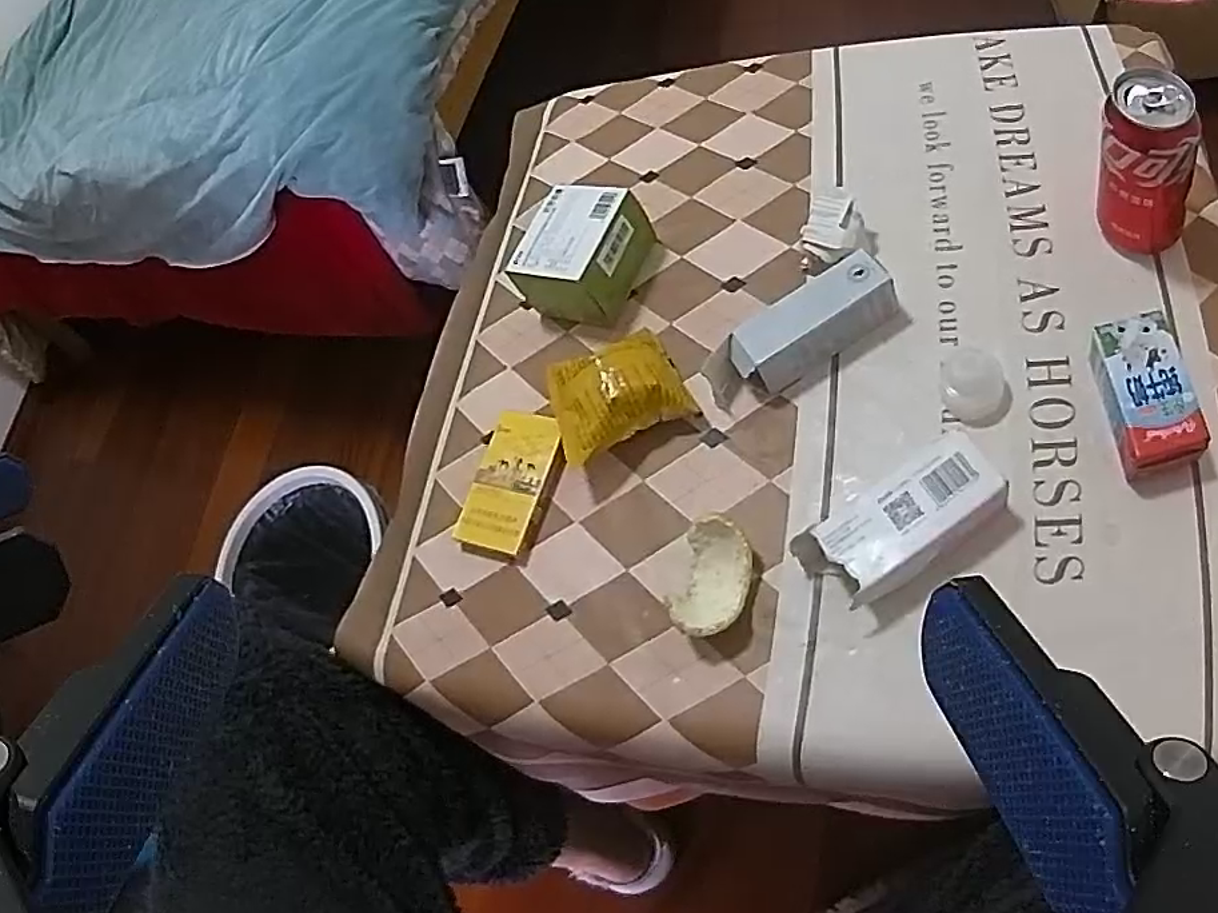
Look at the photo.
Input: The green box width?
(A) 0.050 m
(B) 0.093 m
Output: B
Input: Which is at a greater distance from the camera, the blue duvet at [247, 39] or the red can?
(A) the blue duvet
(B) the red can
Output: A
